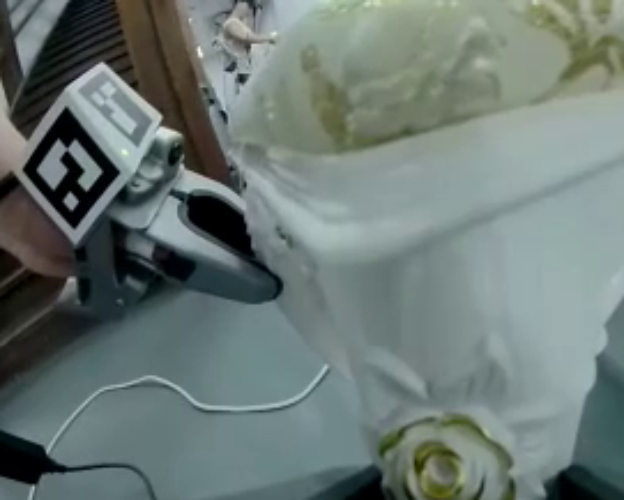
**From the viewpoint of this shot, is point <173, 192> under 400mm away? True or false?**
True.

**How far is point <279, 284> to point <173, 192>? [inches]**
4in.

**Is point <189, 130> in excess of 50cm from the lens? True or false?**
True.

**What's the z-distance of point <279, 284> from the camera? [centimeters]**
29cm.

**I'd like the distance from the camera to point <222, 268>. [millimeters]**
265mm.

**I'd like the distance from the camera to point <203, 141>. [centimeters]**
113cm.

